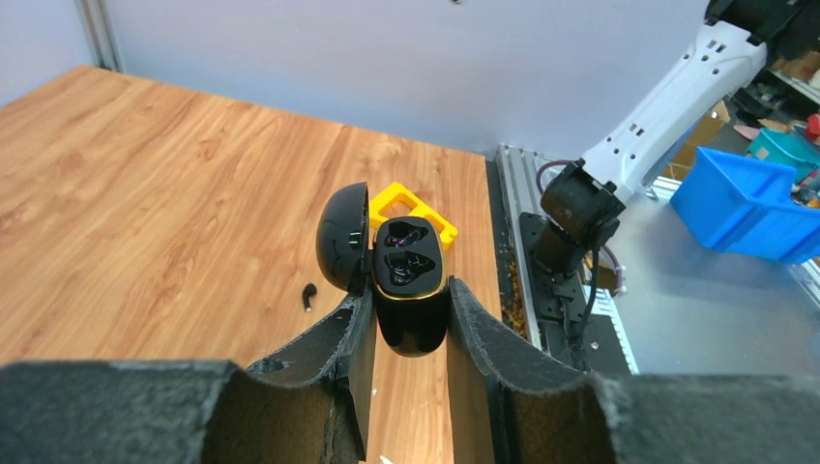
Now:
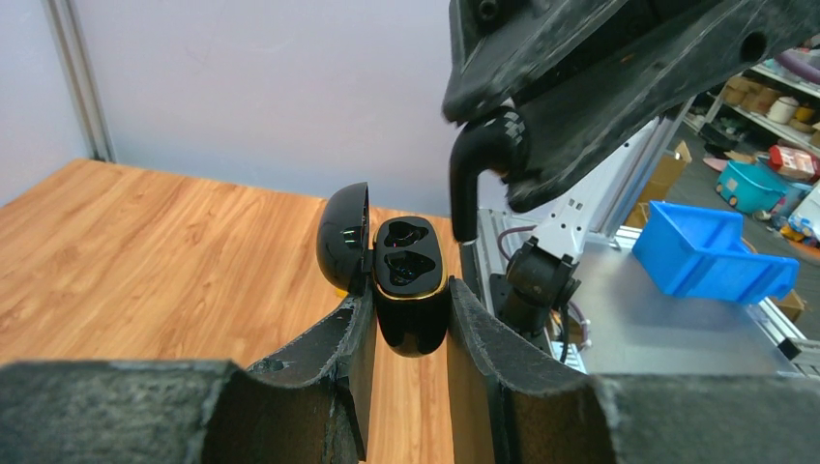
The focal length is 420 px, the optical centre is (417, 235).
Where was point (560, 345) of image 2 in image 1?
[590, 290]
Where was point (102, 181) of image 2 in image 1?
[108, 89]
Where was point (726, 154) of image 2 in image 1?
[760, 121]
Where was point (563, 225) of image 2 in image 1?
[616, 150]
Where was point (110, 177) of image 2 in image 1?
[117, 86]
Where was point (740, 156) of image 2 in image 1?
[774, 124]
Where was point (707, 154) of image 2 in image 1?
[738, 121]
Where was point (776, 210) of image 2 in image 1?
[805, 182]
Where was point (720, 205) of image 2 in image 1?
hidden
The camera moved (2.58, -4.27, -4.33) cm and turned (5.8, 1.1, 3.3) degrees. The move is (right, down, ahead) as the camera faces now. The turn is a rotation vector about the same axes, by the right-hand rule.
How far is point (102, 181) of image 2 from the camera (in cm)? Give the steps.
In image 1: (108, 89)
Lens distortion: small
Without the rotation = (108, 89) rotated by (-5.8, -1.1, -3.3) degrees = (97, 151)
Parallax in y = 151 - 181 = -30 px
Pixels from centre = 151 - 235 = -84 px
Depth = (focal length × move down - pixels from centre × move ahead) / parallax = (420 × (-4.27) - (-84) × (-4.33)) / (-30) = (-1793.4 - 363.72) / (-30) = -2157.12 / (-30) = 71.9 cm
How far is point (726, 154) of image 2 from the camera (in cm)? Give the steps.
In image 1: (760, 121)
Lens distortion: small
Without the rotation = (760, 121) rotated by (-5.8, -1.1, -3.3) degrees = (733, 149)
Parallax in x = 733 - 726 = 7 px, too small to triangulate
Estimated depth ≈ 391.6 cm
